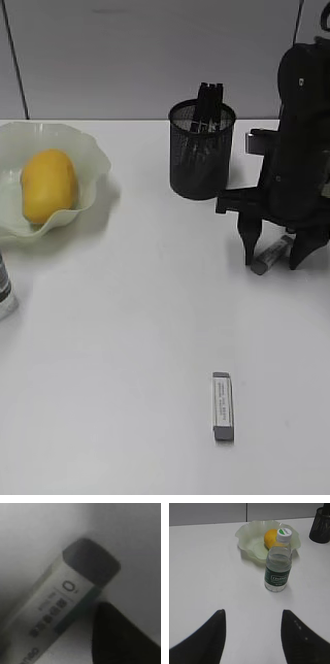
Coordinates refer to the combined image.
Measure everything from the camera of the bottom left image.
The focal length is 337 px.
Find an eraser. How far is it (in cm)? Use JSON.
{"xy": [49, 617], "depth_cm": 11.2}
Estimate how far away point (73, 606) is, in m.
0.110
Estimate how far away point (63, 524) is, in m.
0.109
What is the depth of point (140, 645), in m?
0.090
